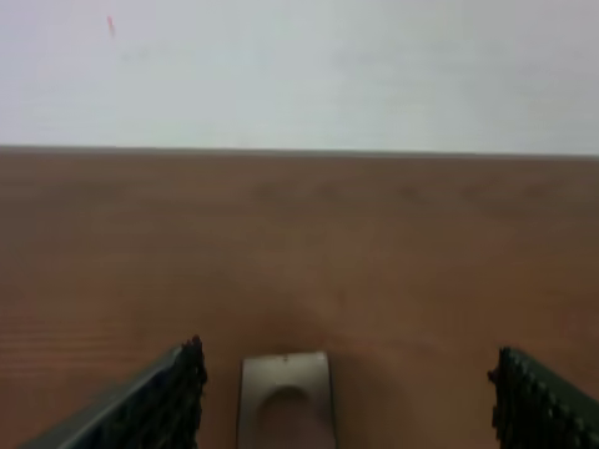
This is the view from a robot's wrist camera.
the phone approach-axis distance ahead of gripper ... 0.168 m
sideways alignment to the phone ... Left: 0.061 m
